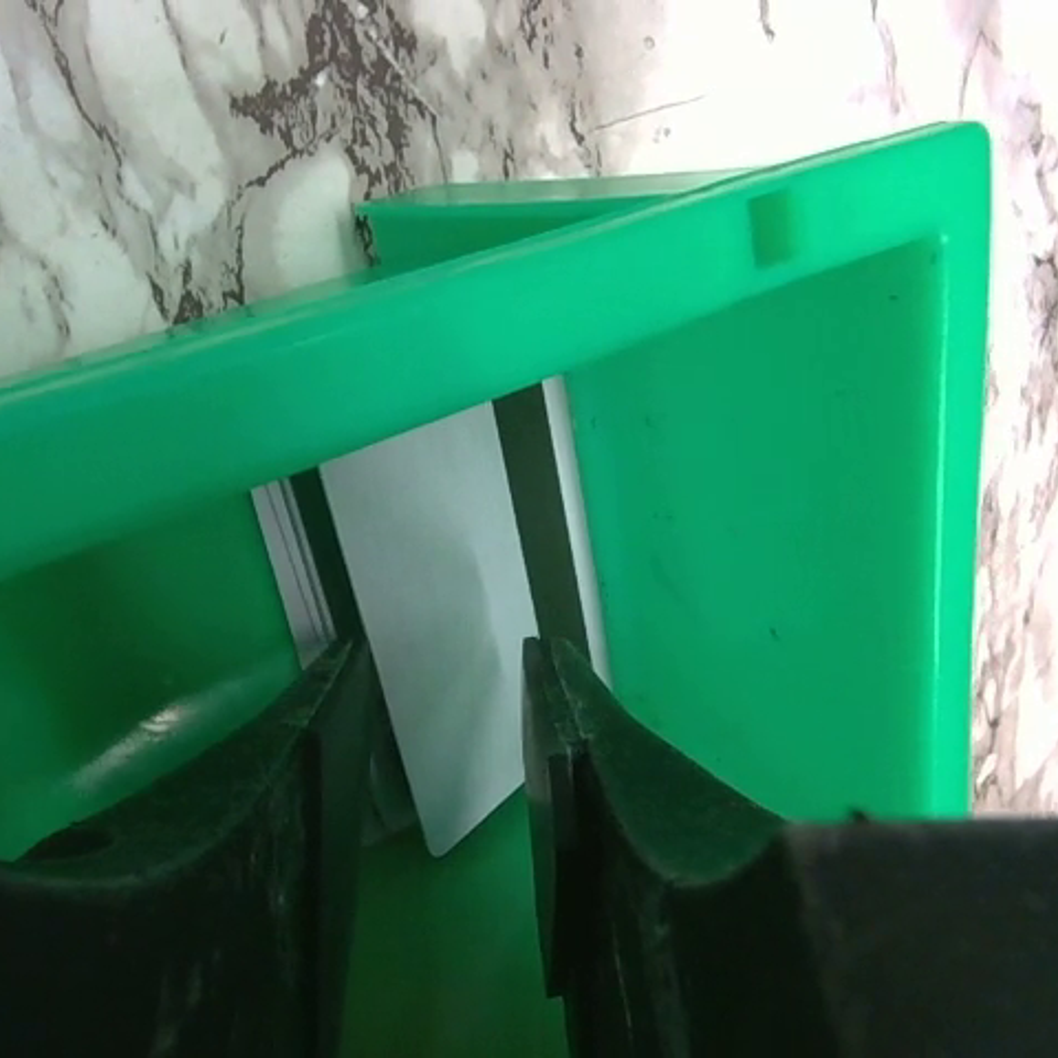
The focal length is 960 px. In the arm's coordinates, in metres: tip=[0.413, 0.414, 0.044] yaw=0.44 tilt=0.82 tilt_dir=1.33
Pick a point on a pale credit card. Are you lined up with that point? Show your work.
Pale credit card: pixel (433, 543)
Where the gripper would land if it went straight down: (403, 625)
Offset right in the picture ~ 0.006 m
Offset up in the picture ~ 0.014 m
Picture right, in the arm's axes = (cos(yaw), sin(yaw)) = (cos(0.44), sin(0.44)) = (0.905, 0.426)
Picture up, in the arm's axes = (-sin(yaw), cos(yaw)) = (-0.426, 0.905)
Move = offset right * picture right + offset up * picture up = 0.006 * (0.905, 0.426) + 0.014 * (-0.426, 0.905) = (-0.001, 0.015) m
Goal = tip + move = (0.413, 0.414) + (-0.001, 0.015) = (0.412, 0.429) m
Distance to move = sqrt((-0.001)**2 + 0.015**2) = 0.015 m
Lined up (within 0.02 m)? 0.015 < 0.02, so yes
